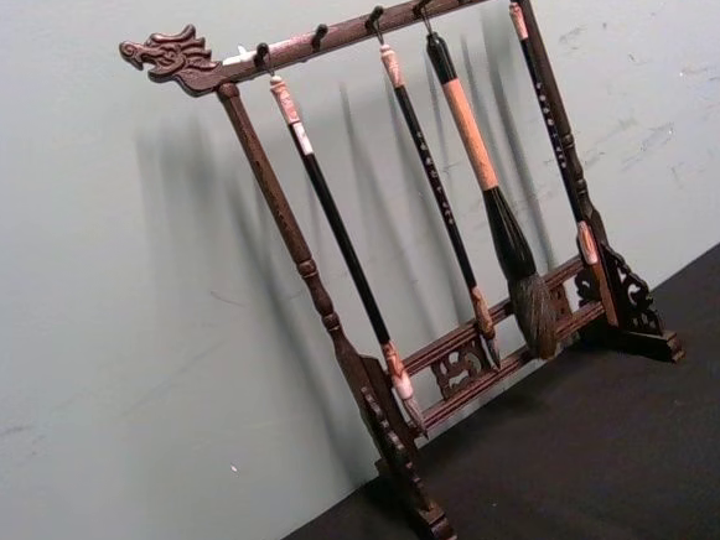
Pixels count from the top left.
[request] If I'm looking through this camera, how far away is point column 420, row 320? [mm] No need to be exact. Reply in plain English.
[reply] Close to 508 mm.
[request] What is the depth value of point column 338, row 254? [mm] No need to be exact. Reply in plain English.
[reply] Roughly 478 mm from the viewpoint.
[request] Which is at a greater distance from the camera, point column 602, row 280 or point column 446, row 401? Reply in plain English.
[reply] Point column 602, row 280 is further away.
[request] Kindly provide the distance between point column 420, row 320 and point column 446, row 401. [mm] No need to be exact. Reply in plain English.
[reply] Straight line: 117 mm.
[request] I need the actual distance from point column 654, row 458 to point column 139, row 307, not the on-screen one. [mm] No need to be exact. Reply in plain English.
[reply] My estimate is 455 mm.
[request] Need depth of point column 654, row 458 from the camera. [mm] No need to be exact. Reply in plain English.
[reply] The depth is 389 mm.
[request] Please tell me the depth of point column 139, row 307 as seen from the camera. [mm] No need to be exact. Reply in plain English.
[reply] It's about 435 mm away.
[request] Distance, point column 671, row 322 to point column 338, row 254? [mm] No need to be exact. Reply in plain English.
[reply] Estimated: 362 mm.
